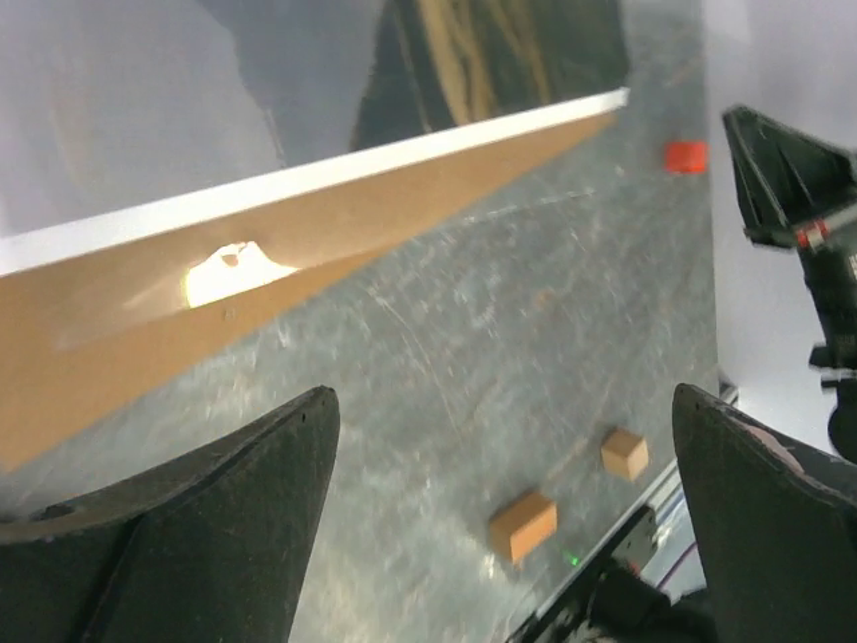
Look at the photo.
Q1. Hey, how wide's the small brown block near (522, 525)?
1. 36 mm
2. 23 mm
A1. 1

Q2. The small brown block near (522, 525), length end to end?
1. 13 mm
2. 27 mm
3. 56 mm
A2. 3

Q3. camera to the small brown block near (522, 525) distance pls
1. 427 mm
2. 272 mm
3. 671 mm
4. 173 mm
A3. 1

